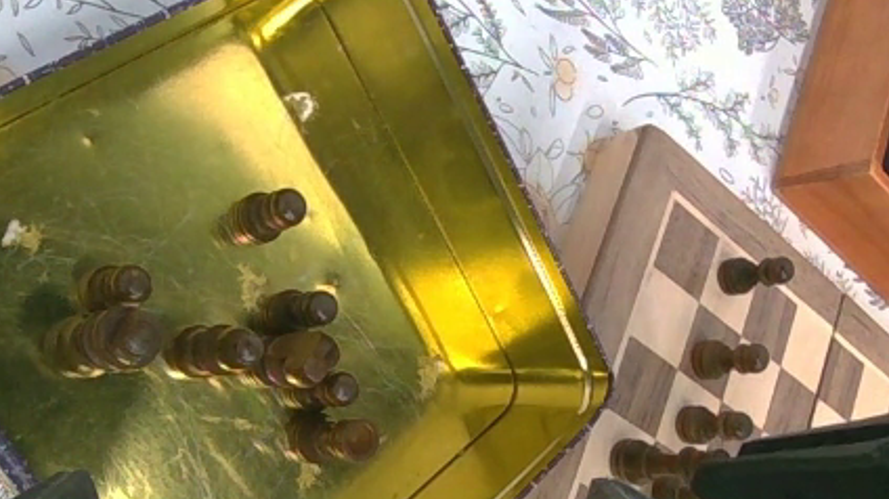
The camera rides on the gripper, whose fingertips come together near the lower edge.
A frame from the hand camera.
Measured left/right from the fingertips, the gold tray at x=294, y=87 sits 18 mm left.
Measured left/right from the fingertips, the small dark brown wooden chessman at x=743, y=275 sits 159 mm right.
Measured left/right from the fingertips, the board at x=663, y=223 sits 123 mm right.
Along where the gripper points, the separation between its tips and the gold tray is 179 mm.
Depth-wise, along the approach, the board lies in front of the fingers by 195 mm.
